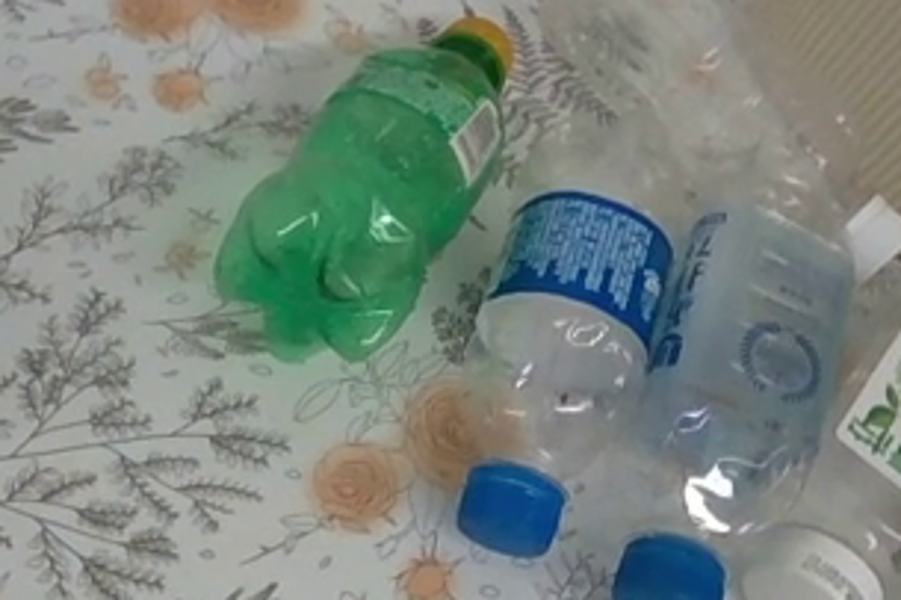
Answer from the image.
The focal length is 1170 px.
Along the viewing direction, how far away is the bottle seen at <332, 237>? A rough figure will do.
34 centimetres
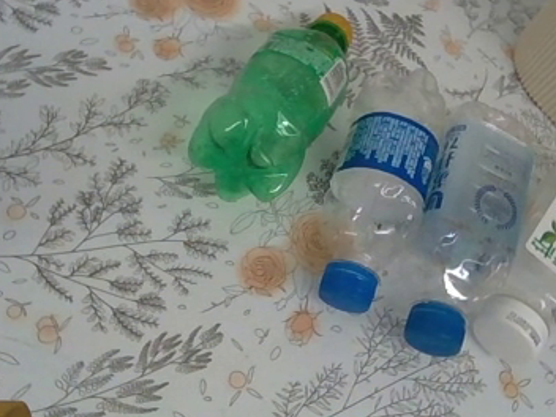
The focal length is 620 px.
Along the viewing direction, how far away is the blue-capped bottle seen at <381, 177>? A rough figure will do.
35 centimetres
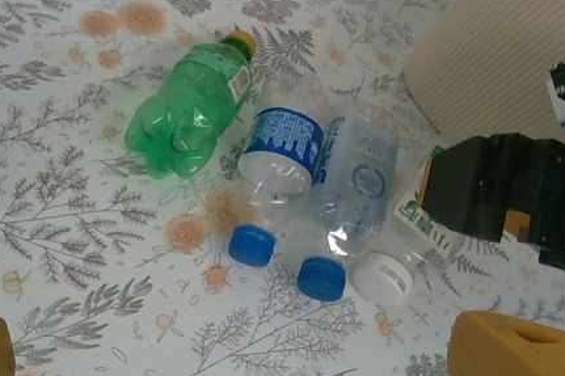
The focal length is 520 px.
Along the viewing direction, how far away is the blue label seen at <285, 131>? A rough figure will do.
38 centimetres
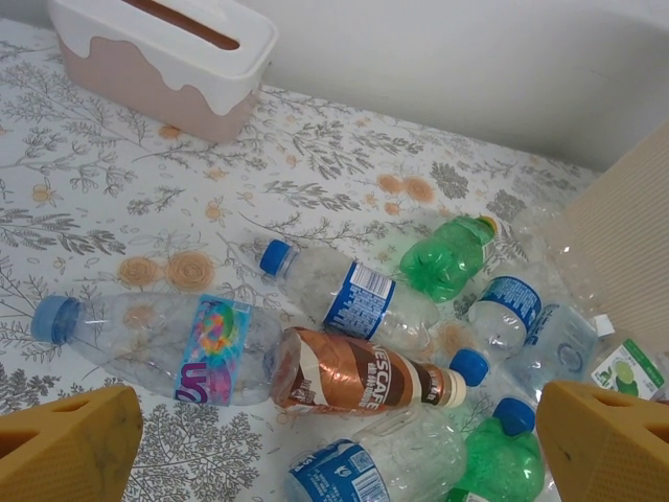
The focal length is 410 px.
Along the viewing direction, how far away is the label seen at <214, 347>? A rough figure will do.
28 centimetres
